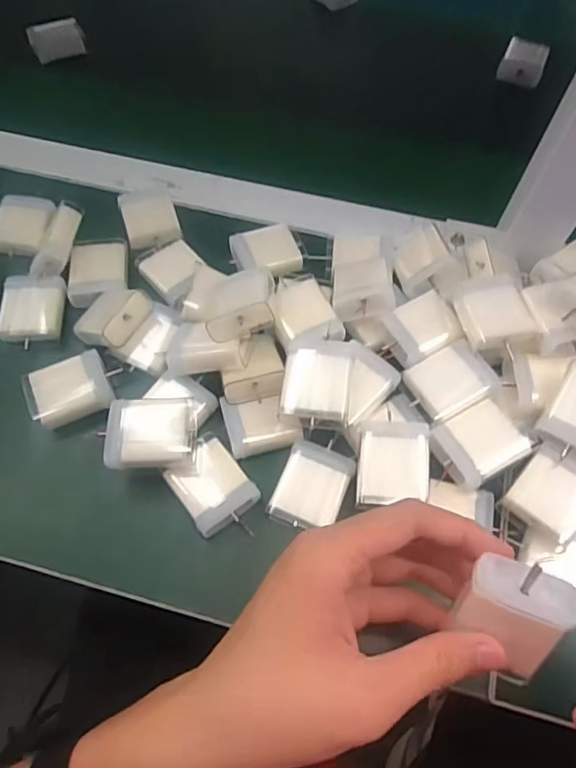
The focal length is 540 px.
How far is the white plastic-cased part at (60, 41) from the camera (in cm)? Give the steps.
Endpoints: (31, 47), (83, 33)
True size: about 5.5 cm
Size in pixels = sqrt((83 - 31)^2 + (47 - 33)^2) = 54 px
Depth = focal length * true size / size in pixels = 540 * 5.5 / 54 = 55.0 cm
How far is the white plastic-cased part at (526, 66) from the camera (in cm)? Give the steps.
Endpoints: (530, 41), (516, 86)
True size: about 4.8 cm
Size in pixels = sqrt((530 - 516)^2 + (86 - 41)^2) = 47 px
Depth = focal length * true size / size in pixels = 540 * 4.8 / 47 = 55.1 cm
